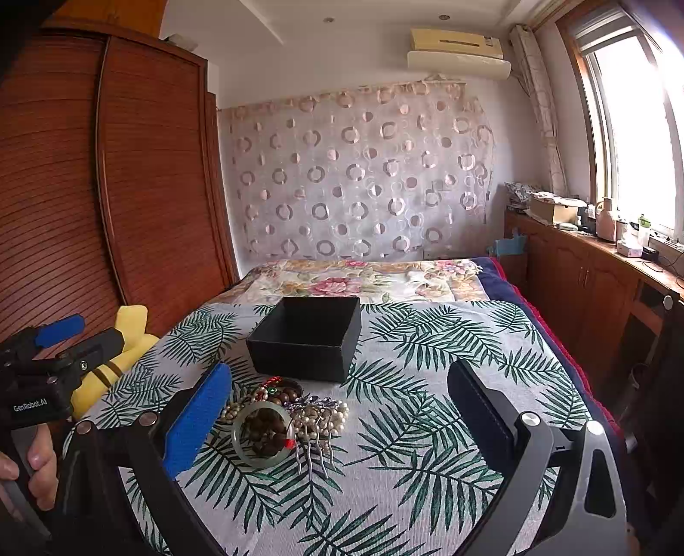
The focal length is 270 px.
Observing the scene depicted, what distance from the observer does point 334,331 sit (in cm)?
40.6

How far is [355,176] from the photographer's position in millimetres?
2053

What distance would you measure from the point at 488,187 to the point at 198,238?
6.999 feet

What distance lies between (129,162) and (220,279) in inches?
33.47

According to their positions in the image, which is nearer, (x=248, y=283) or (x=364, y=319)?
(x=364, y=319)

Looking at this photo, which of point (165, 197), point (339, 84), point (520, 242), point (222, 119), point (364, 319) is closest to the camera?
point (364, 319)

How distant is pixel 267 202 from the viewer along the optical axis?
2.230 m

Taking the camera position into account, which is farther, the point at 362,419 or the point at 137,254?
the point at 137,254

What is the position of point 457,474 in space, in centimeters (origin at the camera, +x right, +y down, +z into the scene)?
(10.3, 17.2, 17.0)

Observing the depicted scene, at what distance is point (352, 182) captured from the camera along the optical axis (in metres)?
2.076

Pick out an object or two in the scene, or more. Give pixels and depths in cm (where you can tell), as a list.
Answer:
- bangle (243, 446)
- pearl hair comb (320, 423): 23.6 cm
- box (307, 339)

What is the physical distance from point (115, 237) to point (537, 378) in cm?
120.2

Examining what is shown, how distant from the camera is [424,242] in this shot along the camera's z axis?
7.079 ft

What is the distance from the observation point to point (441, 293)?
1127mm

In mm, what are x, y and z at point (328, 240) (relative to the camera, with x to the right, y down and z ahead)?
(-117, -325, 2277)

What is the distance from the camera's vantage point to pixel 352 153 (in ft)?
6.516

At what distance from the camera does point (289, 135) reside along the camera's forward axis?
1.991 m

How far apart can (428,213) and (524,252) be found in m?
0.846
